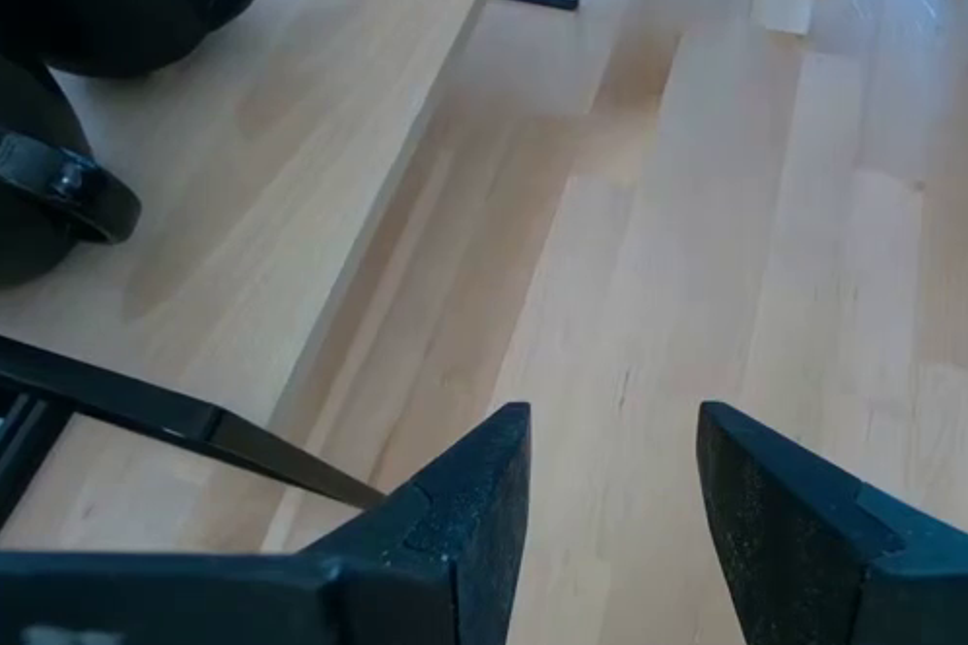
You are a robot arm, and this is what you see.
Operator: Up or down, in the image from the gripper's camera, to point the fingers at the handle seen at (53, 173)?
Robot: Up.
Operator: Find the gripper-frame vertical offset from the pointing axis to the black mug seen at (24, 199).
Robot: Up: 22 mm.
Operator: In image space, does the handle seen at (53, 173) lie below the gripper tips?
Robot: No.
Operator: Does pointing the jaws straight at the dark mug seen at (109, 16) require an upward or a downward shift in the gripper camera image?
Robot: Up.
